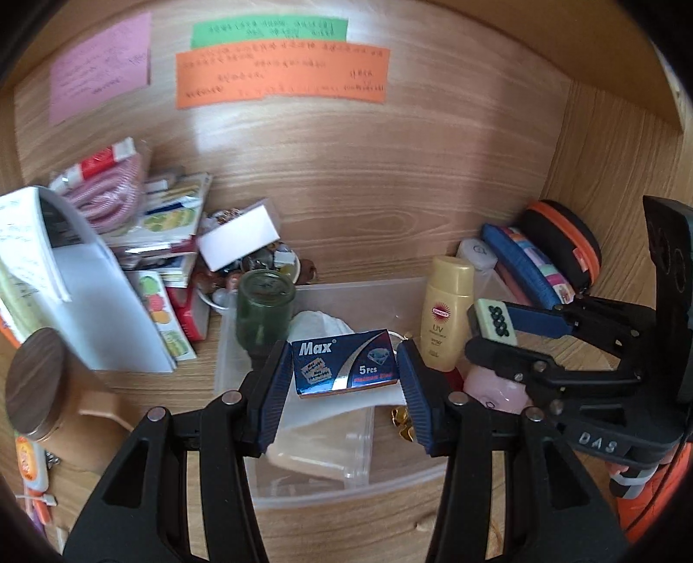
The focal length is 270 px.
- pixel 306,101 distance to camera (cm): 21
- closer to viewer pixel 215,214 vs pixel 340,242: pixel 215,214
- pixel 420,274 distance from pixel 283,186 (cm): 22
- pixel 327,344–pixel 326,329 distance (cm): 10
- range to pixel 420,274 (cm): 37
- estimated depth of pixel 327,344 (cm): 12
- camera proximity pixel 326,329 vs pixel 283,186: pixel 326,329
